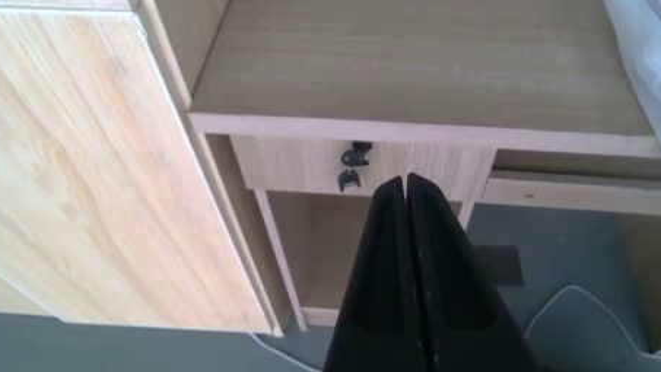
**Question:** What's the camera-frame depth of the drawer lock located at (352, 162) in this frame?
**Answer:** I'd say 19.3 inches.

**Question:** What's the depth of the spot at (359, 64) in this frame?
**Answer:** I'd say 19.6 inches.

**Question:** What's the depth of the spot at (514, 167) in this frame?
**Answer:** I'd say 20.8 inches.

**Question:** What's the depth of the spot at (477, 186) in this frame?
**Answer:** I'd say 20.8 inches.

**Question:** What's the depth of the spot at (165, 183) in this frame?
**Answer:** I'd say 22.0 inches.

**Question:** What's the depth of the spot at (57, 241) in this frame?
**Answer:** I'd say 27.2 inches.

